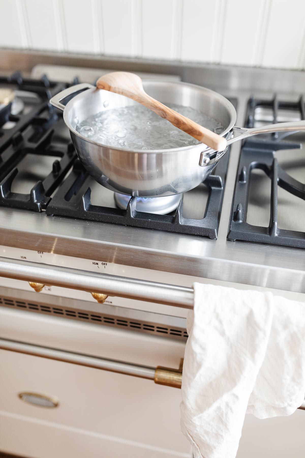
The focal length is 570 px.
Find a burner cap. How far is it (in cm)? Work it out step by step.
Location: (150, 203)
Opposite edges: (115, 201), (178, 204)
Apparent size = sqrt((178 - 115)^2 + (204 - 201)^2) = 63 px
Real size: about 10.2 cm
Depth = focal length * real size / apparent size = 570 * 10.2 / 63 = 92.3 cm
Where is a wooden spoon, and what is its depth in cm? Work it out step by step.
Location: (166, 112)
Opposite edges: (104, 75), (225, 147)
Apparent size = sqrt((225 - 104)^2 + (147 - 75)^2) = 141 px
Real size: about 22.1 cm
Depth = focal length * real size / apparent size = 570 * 22.1 / 141 = 89.3 cm
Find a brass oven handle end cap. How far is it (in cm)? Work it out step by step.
Location: (168, 377)
Opposite edges: (154, 373), (181, 380)
Apparent size = sqrt((181 - 154)^2 + (380 - 373)^2) = 28 px
Real size: about 4.6 cm
Depth = focal length * real size / apparent size = 570 * 4.6 / 28 = 93.6 cm
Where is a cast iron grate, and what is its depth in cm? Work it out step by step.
Location: (131, 210)
Opposite edges: (50, 202), (220, 209)
Apparent size = sqrt((220 - 50)^2 + (209 - 202)^2) = 170 px
Real size: about 26.4 cm
Depth = focal length * real size / apparent size = 570 * 26.4 / 170 = 88.5 cm
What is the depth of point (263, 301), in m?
0.784
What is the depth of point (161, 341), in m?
0.947
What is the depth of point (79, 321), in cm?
97.9
